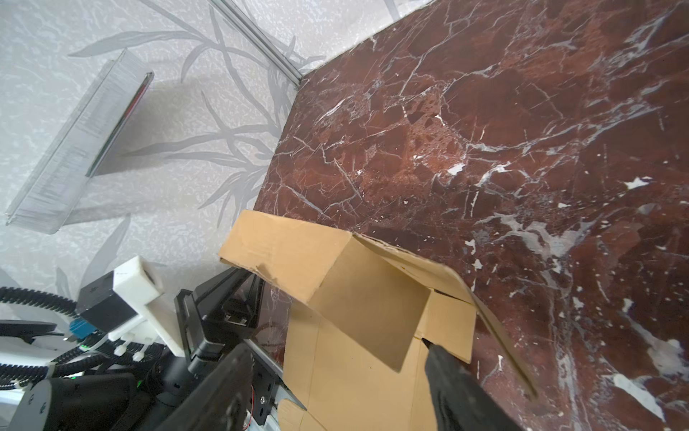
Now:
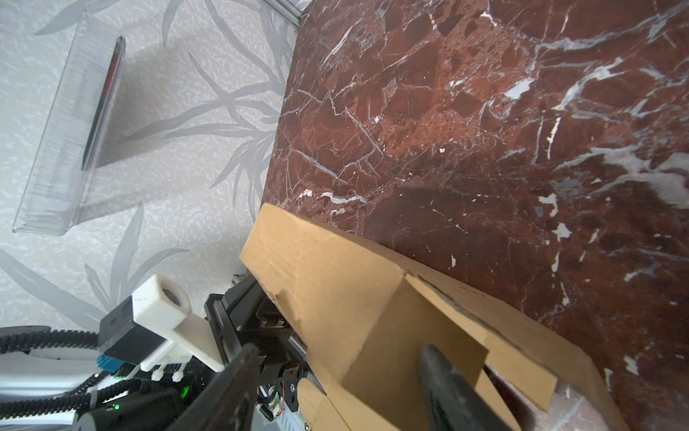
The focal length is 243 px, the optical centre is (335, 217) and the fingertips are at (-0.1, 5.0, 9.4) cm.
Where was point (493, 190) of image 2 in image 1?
[438, 234]
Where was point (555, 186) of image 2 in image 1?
[474, 235]
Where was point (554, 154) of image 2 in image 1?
[474, 214]
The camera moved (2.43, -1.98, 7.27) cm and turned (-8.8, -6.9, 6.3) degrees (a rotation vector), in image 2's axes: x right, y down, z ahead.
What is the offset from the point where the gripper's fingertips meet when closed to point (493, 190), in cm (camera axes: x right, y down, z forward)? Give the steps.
Same point in image 1: (438, 234)
Lens distortion: small
Corrected for the turn = (438, 234) rotated by (8.8, 6.9, -6.3) degrees = (474, 183)
Shift in x = 474 - 493 = -19 px
Pixels from centre = 474 - 335 = 139 px
Depth = (focal length * move right - pixels from centre * move ahead) / shift = (243 * 2.43 - 139 * 7.27) / (-19) = (590.49 - 1010.53) / (-19) = -420.04 / (-19) = 22.1 cm
Right of the camera ≈ 14.4 cm
Down from the camera ≈ -2.3 cm
From the fingertips = (right, down, depth) - fingertips = (14.4, -2.3, 22.1) - (-0.1, 5.0, 9.4) = (14.5, -7.3, 12.7) cm
Between the fingers? no
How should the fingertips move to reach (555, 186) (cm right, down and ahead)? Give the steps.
Same point in image 1: (474, 235)
Lens distortion: small
Corrected for the turn = (474, 235) rotated by (8.8, 6.9, -6.3) degrees = (516, 179)
Shift in x = 516 - 555 = -39 px
Pixels from centre = 516 - 335 = 181 px
Depth = (focal length * move right - pixels from centre * move ahead) / shift = (243 * 2.43 - 181 * 7.27) / (-39) = (590.49 - 1315.87) / (-39) = -725.38 / (-39) = 18.6 cm
Right of the camera ≈ 16.9 cm
Down from the camera ≈ -2.2 cm
From the fingertips = (right, down, depth) - fingertips = (16.9, -2.2, 18.6) - (-0.1, 5.0, 9.4) = (17.0, -7.2, 9.2) cm
Between the fingers? no
